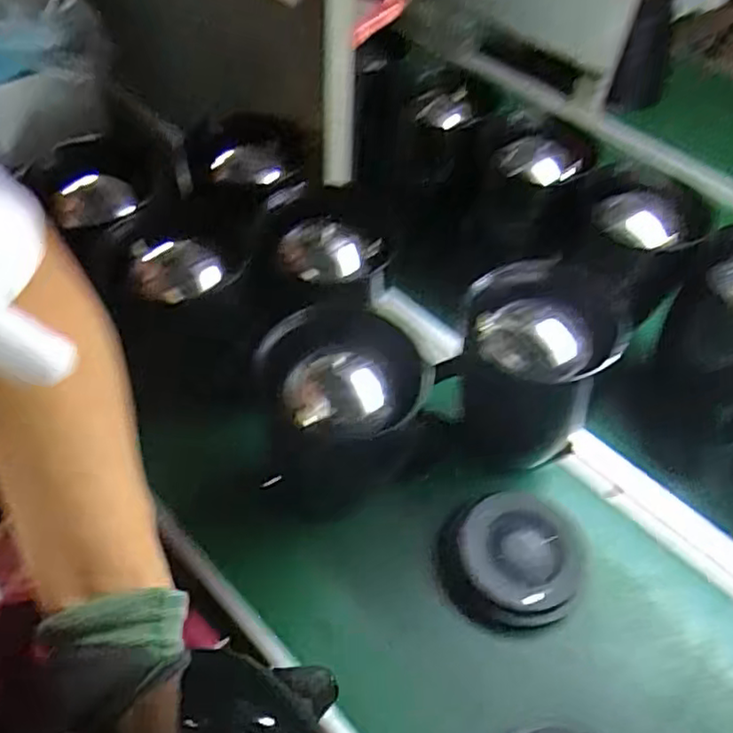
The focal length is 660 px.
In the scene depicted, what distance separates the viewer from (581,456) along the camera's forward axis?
66.3cm

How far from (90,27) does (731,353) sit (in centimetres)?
85.6

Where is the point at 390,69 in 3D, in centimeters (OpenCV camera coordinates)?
(3.0, -37.0, 81.9)

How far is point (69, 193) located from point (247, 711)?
0.56 m

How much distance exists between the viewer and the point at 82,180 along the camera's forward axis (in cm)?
64.1

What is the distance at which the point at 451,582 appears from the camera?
578 mm

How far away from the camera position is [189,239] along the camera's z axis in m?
0.60

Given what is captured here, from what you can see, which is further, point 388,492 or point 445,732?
point 388,492

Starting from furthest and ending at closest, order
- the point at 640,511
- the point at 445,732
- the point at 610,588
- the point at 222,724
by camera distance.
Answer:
1. the point at 640,511
2. the point at 610,588
3. the point at 445,732
4. the point at 222,724

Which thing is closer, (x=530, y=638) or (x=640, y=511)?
(x=530, y=638)

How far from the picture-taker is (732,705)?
1.751 ft

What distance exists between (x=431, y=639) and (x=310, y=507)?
0.16 meters

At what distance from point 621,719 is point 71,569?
1.452ft

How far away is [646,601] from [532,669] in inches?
4.97

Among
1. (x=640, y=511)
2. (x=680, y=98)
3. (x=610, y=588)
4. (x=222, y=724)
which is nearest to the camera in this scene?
(x=222, y=724)

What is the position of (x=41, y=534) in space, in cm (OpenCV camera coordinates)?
(-15.4, 7.9, 31.0)

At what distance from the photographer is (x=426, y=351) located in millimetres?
752

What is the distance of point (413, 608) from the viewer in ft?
1.85

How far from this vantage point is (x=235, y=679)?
27.6cm

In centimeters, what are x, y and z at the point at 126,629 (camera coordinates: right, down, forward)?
(-11.0, 12.0, 30.1)

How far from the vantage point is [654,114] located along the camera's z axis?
1117 millimetres

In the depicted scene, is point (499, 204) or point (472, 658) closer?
point (472, 658)

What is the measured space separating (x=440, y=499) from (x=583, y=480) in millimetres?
150
